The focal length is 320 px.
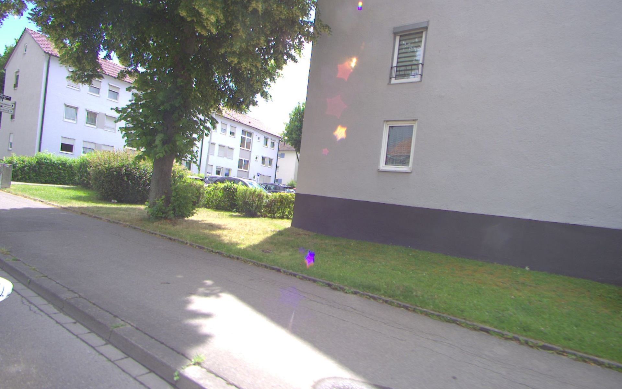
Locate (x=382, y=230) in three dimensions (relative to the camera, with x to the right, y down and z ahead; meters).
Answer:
(2.00, 0.75, 9.15)

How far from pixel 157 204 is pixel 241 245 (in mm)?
3031

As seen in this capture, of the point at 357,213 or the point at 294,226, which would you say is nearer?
the point at 357,213

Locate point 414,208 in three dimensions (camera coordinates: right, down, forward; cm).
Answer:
(279, 15, 870)

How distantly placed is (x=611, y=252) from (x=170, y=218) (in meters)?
10.2

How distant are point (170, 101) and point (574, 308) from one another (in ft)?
33.2

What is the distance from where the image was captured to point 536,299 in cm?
507

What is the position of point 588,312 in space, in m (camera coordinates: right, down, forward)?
(4.08, 1.55, 4.73)

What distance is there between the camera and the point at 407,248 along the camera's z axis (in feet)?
27.0

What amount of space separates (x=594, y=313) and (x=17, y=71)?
38951mm

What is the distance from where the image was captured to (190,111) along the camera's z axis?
994 centimetres

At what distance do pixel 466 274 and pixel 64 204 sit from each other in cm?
1226

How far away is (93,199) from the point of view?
1335 cm

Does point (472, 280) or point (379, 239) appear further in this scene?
point (379, 239)

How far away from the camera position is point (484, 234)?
25.5 ft

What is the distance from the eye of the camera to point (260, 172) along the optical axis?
45383 millimetres

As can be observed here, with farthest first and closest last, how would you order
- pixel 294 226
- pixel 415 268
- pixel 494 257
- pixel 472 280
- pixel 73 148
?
pixel 73 148 → pixel 294 226 → pixel 494 257 → pixel 415 268 → pixel 472 280

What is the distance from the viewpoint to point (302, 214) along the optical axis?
35.0 feet

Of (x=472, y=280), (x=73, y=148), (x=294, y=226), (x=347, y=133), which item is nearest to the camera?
(x=472, y=280)

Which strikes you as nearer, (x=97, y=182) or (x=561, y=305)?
(x=561, y=305)

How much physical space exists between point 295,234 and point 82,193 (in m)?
12.1

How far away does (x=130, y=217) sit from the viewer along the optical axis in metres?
9.08

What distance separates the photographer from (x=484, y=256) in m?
7.72
